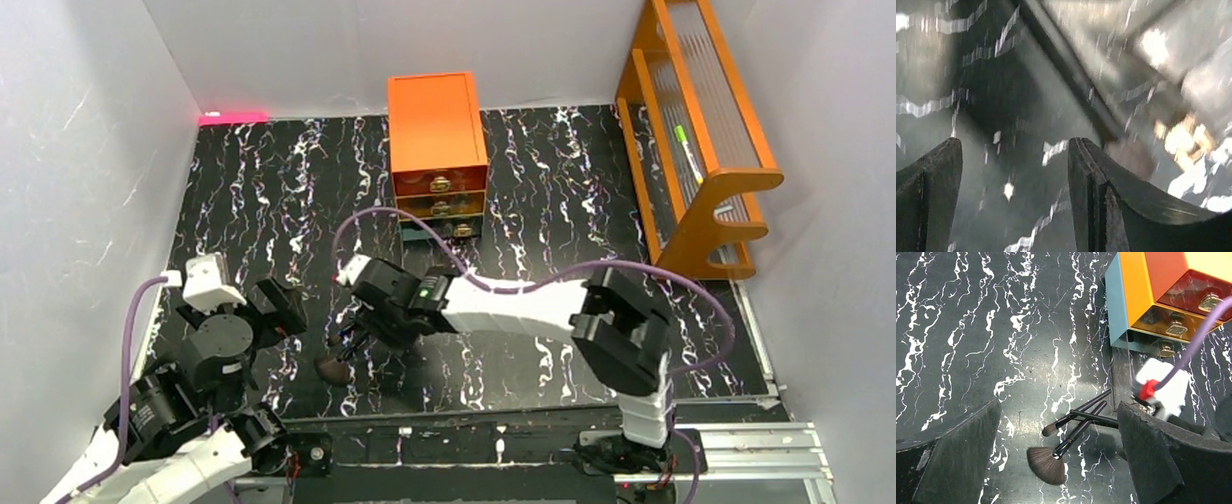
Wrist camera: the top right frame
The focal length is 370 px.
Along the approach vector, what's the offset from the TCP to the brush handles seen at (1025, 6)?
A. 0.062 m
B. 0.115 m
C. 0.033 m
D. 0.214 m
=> A
